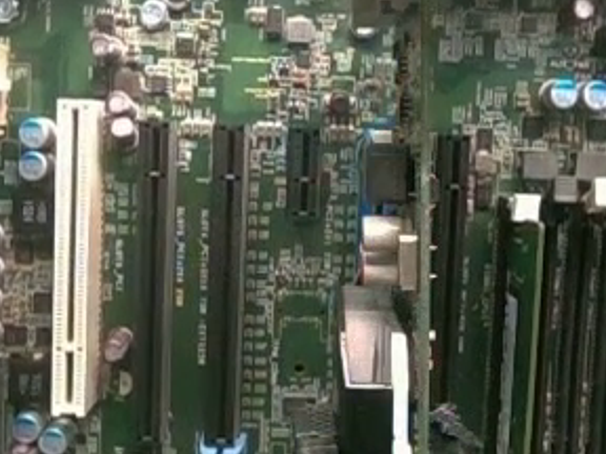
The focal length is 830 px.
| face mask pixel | Face mask not visible. |
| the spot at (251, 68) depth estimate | 23cm. |
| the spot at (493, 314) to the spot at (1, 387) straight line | 14cm. |
